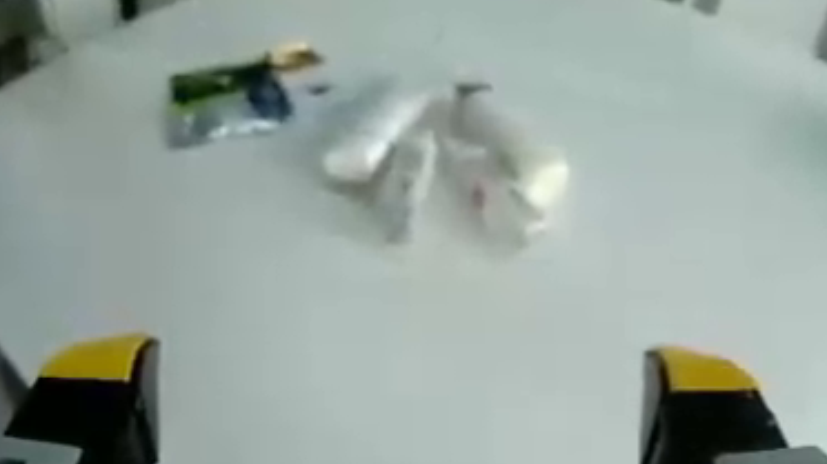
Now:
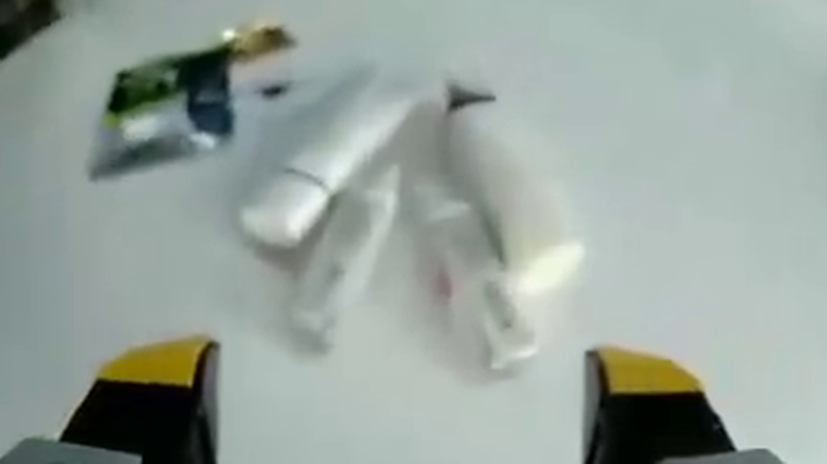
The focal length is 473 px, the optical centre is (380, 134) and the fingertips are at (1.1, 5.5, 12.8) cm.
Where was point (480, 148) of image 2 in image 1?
[490, 115]
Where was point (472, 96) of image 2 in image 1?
[478, 86]
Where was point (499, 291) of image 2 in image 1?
[519, 193]
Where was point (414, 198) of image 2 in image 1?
[448, 148]
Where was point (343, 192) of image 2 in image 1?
[398, 144]
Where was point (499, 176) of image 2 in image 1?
[508, 131]
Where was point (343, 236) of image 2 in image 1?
[406, 167]
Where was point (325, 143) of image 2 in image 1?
[380, 115]
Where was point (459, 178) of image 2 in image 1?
[475, 136]
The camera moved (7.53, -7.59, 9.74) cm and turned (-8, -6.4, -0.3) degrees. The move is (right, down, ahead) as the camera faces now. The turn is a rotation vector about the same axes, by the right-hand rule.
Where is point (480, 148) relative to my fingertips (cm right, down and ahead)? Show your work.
Same point in image 1: (490, 115)
Lens distortion: small
With the camera's turn undone = (490, 115) rotated by (8, 6.4, 0.3) degrees = (550, 47)
Shift in y = 47 - 148 = -101 px
Pixels from centre = 47 - 134 = -87 px
Depth = (focal length × move down - pixels from centre × move ahead) / shift = (473 × (-7.59) - (-87) × 9.74) / (-101) = (-3590.07 - (-847.38)) / (-101) = -2742.69 / (-101) = 27.2 cm
Right of the camera = (x - centre x) × depth / focal length = (480 - 380) × 27.2 / 473 = 5.8 cm
Down from the camera = (y - centre y) × depth / focal length = (148 - 134) × 27.2 / 473 = 0.8 cm
Offset = (right, down, depth) - fingertips = (5.8, 0.8, 27.2) - (1.1, 5.5, 12.8) = (4.7, -4.7, 14.4) cm
Between the fingers? no
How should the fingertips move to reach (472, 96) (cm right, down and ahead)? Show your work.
Same point in image 1: (478, 86)
Lens distortion: small
With the camera's turn undone = (478, 86) rotated by (8, 6.4, 0.3) degrees = (538, 16)
Shift in y = 16 - 96 = -80 px
Pixels from centre = 16 - 134 = -118 px
Depth = (focal length × move down - pixels from centre × move ahead) / shift = (473 × (-7.59) - (-118) × 9.74) / (-80) = (-3590.07 - (-1149.32)) / (-80) = -2440.75 / (-80) = 30.5 cm
Right of the camera = (x - centre x) × depth / focal length = (472 - 380) × 30.5 / 473 = 5.9 cm
Down from the camera = (y - centre y) × depth / focal length = (96 - 134) × 30.5 / 473 = -2.5 cm
Offset = (right, down, depth) - fingertips = (5.9, -2.5, 30.5) - (1.1, 5.5, 12.8) = (4.8, -8.0, 17.7) cm
Between the fingers? no
